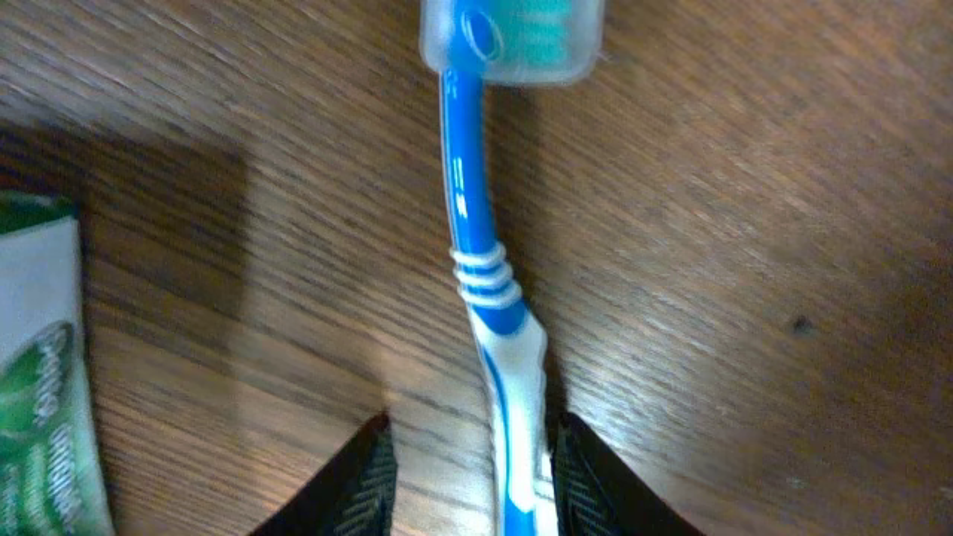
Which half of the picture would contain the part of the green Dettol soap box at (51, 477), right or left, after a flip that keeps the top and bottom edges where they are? right
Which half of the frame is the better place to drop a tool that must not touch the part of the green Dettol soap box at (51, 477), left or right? right
